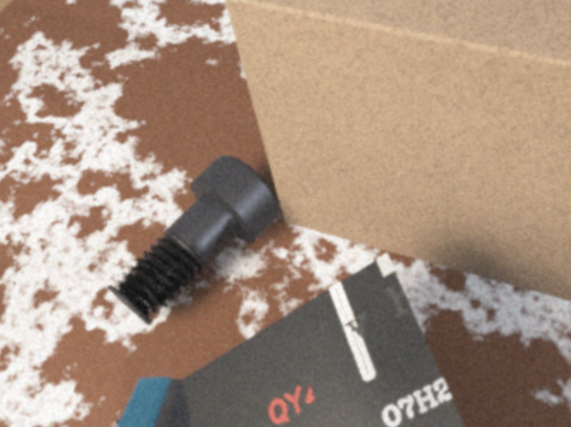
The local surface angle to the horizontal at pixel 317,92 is 90°.
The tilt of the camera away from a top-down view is 32°.
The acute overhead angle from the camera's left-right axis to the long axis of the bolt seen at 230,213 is 49°.
